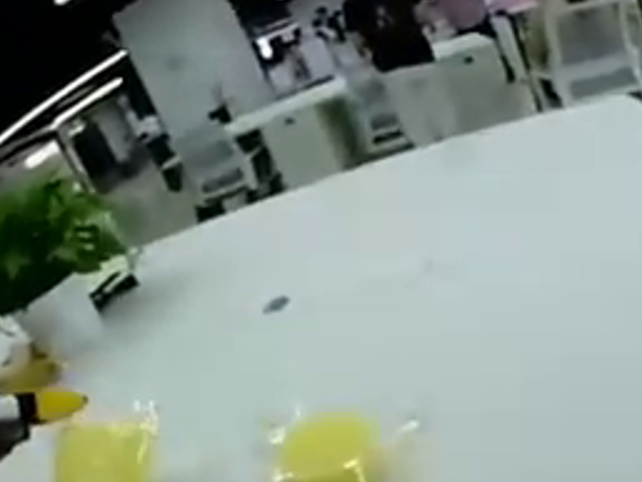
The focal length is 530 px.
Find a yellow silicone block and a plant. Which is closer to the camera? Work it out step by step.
Yellow silicone block: pixel (333, 458), depth ≈ 36.8 cm
Plant: pixel (43, 233), depth ≈ 84.5 cm
Compare the depths: 36.8 < 84.5
Closer to the camera: yellow silicone block
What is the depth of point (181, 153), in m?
3.59
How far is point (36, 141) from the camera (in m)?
5.02
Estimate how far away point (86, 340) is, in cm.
92.4
